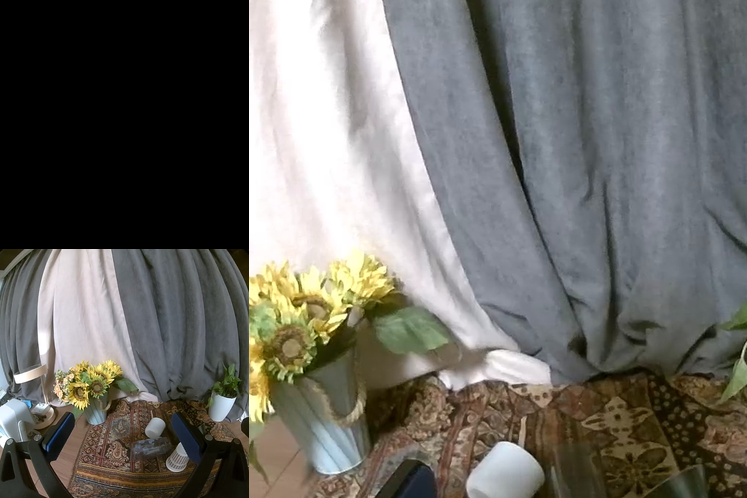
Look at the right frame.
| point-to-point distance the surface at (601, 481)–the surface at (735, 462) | 7.3 in |
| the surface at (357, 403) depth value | 21.1 in |
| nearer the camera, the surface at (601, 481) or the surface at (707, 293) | the surface at (601, 481) |
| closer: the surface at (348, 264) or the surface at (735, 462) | the surface at (735, 462) |
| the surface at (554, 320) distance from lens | 22.2 in |
